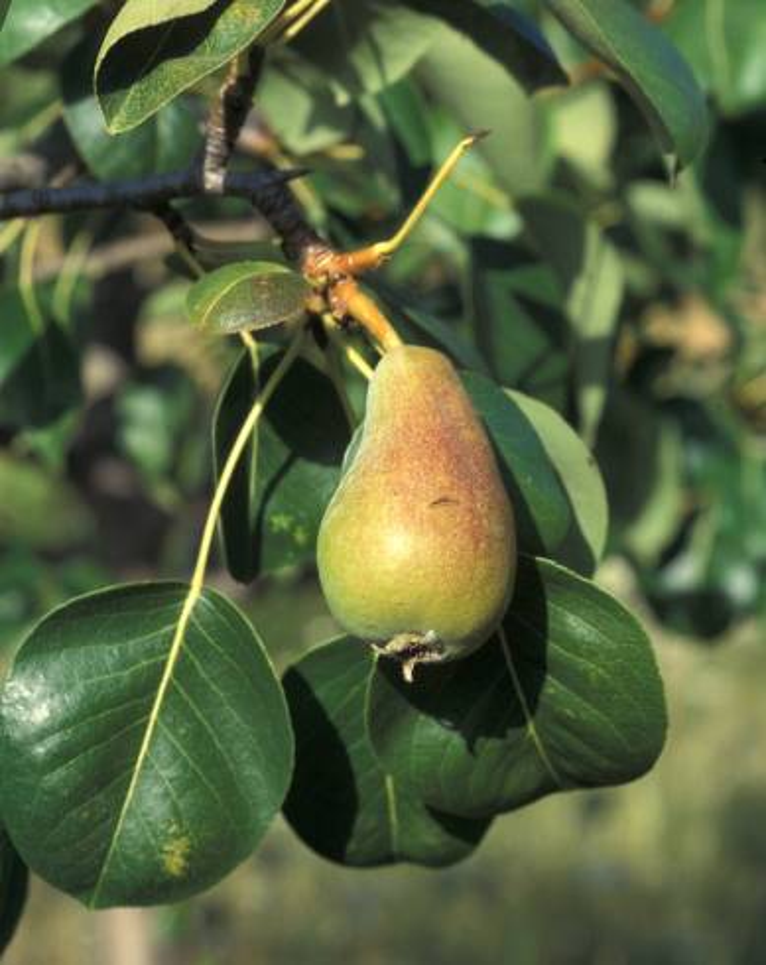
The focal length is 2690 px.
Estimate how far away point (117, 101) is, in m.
0.65
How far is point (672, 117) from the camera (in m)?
0.69
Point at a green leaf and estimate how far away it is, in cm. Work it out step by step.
Pixel: (526, 706)
Opposite edges: (384, 765), (652, 654)
Apparent size = √((652 - 384)² + (765 - 654)²) = 290 px
True size ≈ 7.2 cm
Distance = focal length · true size / apparent size = 2690 · 7.2 / 290 = 66.8 cm
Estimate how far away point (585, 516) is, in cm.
71.5
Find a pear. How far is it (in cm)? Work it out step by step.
Pixel: (420, 518)
Opposite edges: (412, 345), (412, 672)
Apparent size = 672 - 345 = 327 px
True size ≈ 7.3 cm
Distance = focal length · true size / apparent size = 2690 · 7.3 / 327 = 60.1 cm
